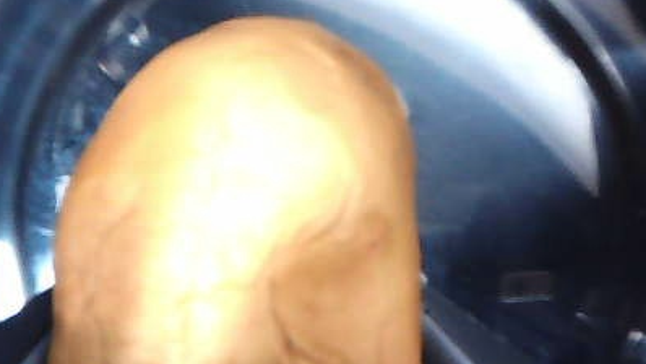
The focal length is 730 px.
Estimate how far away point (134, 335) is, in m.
0.083
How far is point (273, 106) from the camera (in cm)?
9.0
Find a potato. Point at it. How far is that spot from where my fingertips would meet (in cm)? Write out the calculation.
Where the fingertips would meet: pixel (255, 321), depth ≈ 12.3 cm
Potato: pixel (238, 327), depth ≈ 8.2 cm
Ahead = object depth - fingertip depth = 8.2 - 12.3 = -4.1 cm
Right of the fingertips ≈ -0.2 cm
Down from the fingertips ≈ -0.9 cm
Distance = sqrt(ahead^2 + right^2 + down^2) = sqrt((-4.1)^2 + (-0.2)^2 + (-0.9)^2) = 4.2 cm
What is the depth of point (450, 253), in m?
0.181
